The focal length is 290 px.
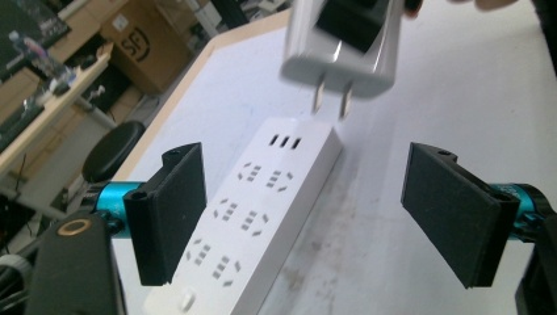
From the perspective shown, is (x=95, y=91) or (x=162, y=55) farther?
(x=162, y=55)

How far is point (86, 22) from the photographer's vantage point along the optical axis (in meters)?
1.97

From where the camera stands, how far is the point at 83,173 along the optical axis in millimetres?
1134

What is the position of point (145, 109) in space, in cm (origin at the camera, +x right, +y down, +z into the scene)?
(-105.7, -38.0, 225.0)

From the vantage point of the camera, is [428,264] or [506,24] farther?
[506,24]

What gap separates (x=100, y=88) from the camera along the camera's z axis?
1.60 meters

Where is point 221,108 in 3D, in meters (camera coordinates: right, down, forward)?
(-0.087, -0.075, 0.434)

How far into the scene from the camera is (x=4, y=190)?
58.43 inches

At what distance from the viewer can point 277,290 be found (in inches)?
8.61

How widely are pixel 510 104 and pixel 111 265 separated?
0.28 m

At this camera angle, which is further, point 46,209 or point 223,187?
point 46,209

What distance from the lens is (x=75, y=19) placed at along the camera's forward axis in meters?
1.92

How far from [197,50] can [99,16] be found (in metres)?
0.76

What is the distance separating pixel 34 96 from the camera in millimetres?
1297

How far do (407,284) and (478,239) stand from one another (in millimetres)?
128

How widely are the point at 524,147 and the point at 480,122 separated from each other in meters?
0.04

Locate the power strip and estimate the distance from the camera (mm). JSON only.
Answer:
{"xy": [254, 217], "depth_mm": 236}

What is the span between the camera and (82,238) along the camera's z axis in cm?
6.0
